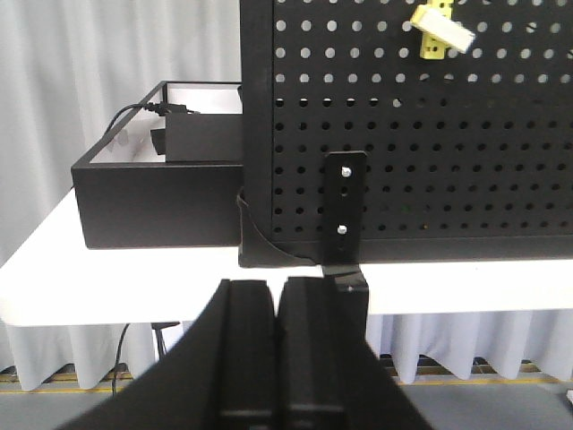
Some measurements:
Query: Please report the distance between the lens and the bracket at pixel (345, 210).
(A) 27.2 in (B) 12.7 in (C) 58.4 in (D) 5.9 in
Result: (B)
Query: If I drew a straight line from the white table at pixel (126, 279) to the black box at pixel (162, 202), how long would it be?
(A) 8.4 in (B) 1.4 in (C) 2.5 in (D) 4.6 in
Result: (C)
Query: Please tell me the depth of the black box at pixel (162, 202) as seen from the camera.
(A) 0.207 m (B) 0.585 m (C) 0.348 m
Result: (C)
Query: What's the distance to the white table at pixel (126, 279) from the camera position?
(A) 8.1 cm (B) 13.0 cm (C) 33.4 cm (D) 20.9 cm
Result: (C)
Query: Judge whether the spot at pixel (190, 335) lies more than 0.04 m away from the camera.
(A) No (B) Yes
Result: (B)
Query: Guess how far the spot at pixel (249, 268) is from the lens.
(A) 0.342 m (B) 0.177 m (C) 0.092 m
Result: (A)
